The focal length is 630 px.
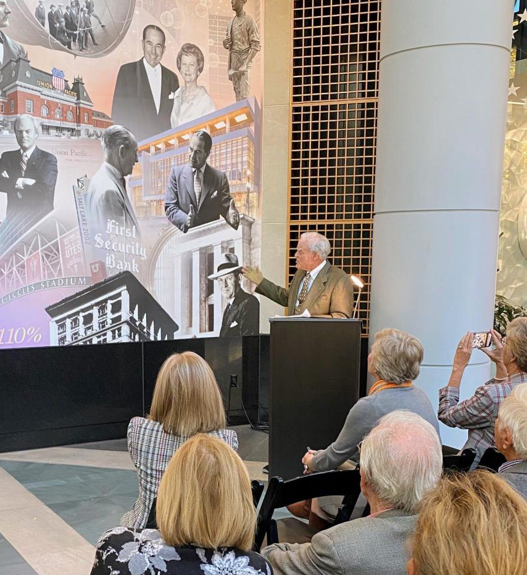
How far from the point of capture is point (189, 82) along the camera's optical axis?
5.33m

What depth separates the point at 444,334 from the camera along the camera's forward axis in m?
3.97

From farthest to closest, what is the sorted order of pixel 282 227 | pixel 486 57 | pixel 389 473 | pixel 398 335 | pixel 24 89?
pixel 282 227 > pixel 24 89 > pixel 486 57 > pixel 398 335 > pixel 389 473

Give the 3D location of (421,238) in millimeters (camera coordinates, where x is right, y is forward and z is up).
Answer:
(997, 3955, 308)

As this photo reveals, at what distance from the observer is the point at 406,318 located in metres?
4.05

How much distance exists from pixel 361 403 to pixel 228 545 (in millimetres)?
1368

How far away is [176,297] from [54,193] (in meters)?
1.33

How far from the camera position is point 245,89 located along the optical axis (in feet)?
18.1

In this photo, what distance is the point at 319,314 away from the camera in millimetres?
4341

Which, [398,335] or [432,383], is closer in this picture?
[398,335]

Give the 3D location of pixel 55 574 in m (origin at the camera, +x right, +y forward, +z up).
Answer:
(-0.98, 2.97, -1.36)

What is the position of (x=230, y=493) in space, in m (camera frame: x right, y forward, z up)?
(-0.07, 1.41, -0.47)

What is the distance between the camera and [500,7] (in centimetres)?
382

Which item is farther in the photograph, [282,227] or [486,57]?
[282,227]

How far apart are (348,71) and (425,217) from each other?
6.77 ft

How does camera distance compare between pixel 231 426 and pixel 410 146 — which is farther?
pixel 231 426

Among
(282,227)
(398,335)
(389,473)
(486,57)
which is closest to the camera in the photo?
(389,473)

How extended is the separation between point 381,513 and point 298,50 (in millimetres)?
4771

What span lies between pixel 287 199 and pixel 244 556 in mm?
4475

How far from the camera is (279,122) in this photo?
5623 millimetres

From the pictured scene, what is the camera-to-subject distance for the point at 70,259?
496 centimetres

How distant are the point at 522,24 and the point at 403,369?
17.8 ft

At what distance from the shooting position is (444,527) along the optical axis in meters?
1.03
